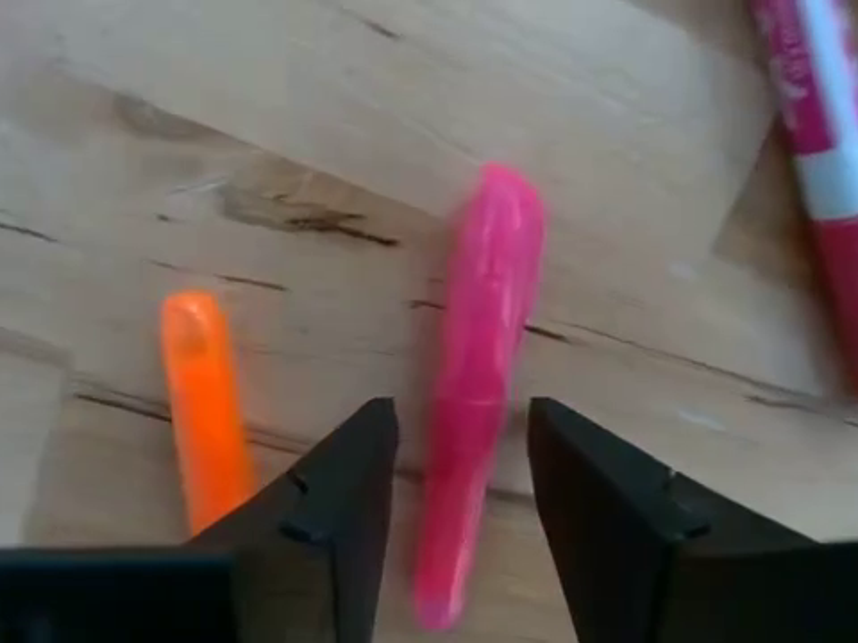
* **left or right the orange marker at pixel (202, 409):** Left.
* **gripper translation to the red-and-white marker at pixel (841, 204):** Right: 64 mm, up: 40 mm, forward: 4 mm.
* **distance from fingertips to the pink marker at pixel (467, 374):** 14 mm.
